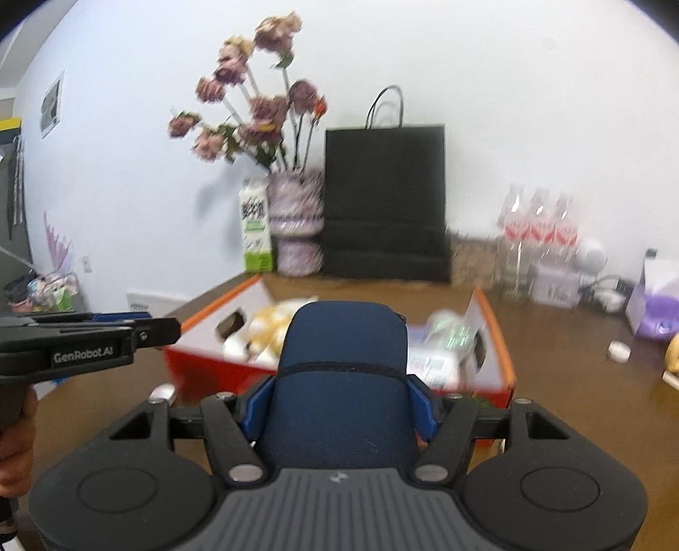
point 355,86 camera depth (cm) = 61.0
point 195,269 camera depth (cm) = 97.2
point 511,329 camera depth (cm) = 44.0
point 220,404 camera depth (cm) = 8.8
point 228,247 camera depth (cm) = 89.6
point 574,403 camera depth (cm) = 27.0
